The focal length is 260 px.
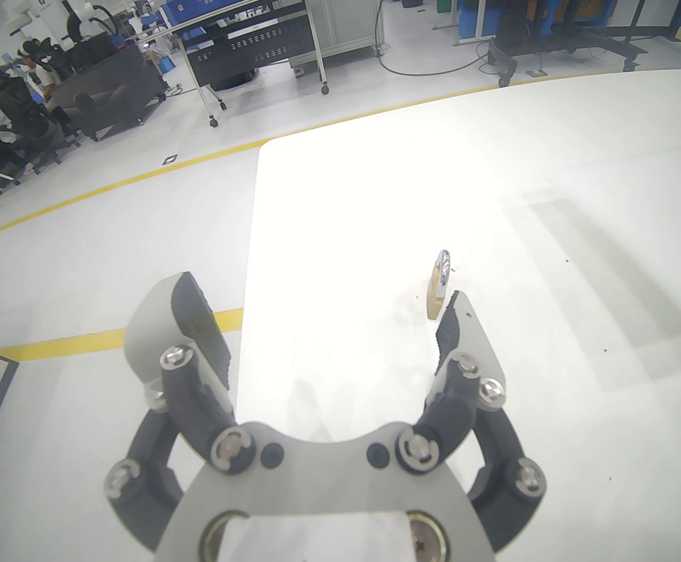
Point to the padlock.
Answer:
[438, 290]

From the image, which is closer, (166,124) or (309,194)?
(309,194)

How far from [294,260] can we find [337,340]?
111 mm

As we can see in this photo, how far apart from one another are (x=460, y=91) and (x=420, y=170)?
203.0 cm

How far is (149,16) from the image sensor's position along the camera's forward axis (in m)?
3.74

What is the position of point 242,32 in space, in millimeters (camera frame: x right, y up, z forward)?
(-739, 2071, 1988)

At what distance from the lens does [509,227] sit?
27.0 cm

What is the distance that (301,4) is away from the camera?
178.7cm

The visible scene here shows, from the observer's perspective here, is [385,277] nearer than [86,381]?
Yes

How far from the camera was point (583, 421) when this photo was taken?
0.554 feet

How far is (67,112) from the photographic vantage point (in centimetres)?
274.7

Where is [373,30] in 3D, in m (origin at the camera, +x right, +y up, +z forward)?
(0.410, 2.388, 2.289)

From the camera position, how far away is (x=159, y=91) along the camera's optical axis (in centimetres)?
338.0

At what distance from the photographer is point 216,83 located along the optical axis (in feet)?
9.35

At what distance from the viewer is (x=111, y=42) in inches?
106.06

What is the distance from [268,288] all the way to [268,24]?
2.73 metres

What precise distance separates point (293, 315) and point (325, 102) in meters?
2.38

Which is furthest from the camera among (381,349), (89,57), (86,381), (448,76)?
(89,57)
